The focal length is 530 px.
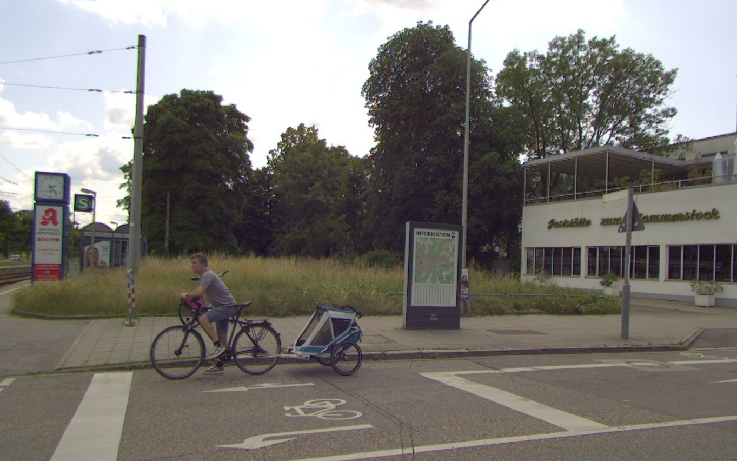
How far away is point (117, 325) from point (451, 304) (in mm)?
7195

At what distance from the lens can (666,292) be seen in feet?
79.0

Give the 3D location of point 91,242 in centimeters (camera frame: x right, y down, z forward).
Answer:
(-1382, 58, 2615)

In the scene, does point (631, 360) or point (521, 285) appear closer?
point (631, 360)

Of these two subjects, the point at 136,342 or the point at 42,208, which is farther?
the point at 42,208

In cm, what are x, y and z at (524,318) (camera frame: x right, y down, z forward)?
(405, 219, 1382)

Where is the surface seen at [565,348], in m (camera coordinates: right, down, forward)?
(3.80, 2.20, 10.28)

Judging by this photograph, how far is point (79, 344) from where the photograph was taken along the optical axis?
8.41m

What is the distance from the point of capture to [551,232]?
29942 mm

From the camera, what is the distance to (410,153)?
35.1m

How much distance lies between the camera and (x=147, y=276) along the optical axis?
15171 millimetres

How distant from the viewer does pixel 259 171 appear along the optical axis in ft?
239

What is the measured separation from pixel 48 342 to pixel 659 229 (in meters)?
24.5

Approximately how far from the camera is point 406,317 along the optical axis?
12.0m

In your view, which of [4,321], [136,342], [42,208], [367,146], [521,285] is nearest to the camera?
[136,342]

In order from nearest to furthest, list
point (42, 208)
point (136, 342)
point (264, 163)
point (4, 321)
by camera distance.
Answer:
1. point (136, 342)
2. point (4, 321)
3. point (42, 208)
4. point (264, 163)

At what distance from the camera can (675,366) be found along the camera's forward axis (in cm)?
848

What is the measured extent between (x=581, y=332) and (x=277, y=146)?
66134 millimetres

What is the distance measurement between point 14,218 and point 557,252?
77.1 metres

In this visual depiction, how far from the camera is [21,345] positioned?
828 centimetres

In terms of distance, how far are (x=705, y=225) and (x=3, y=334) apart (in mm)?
24814

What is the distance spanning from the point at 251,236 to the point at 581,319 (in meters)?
58.7

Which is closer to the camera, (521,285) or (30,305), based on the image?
(30,305)
